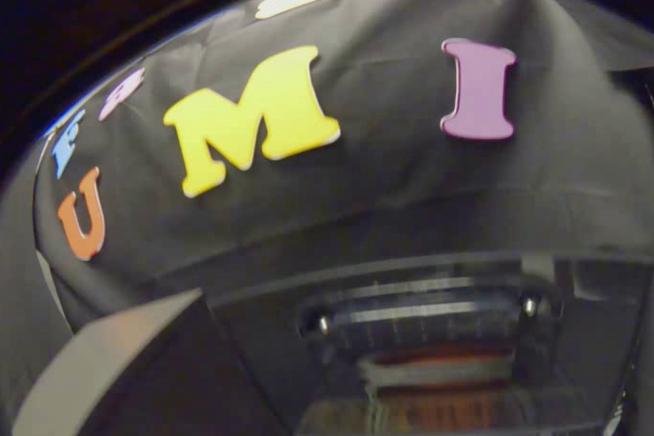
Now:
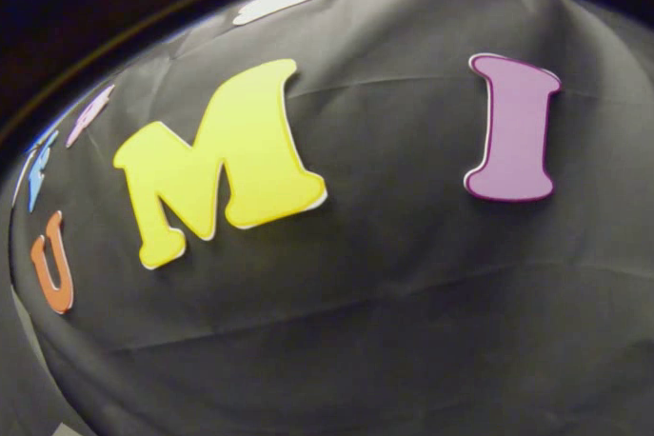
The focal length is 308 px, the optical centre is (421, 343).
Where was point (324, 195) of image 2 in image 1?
[338, 133]
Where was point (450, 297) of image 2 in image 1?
[434, 209]
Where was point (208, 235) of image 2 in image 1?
[245, 165]
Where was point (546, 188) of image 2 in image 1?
[508, 130]
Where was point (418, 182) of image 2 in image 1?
[409, 125]
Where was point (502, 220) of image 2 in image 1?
[473, 153]
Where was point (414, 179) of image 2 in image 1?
[406, 123]
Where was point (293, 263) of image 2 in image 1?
[312, 183]
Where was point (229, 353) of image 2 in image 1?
[248, 265]
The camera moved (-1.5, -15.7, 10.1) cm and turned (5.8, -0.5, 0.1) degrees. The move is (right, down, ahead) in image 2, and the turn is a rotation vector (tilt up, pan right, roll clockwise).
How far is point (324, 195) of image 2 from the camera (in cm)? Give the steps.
In image 1: (338, 133)
Lens distortion: too large to triangulate
Depth by eye ≈ 33.7 cm
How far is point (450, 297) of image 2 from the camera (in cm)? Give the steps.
In image 1: (434, 209)
Lens distortion: too large to triangulate
Depth by eye ≈ 45.0 cm
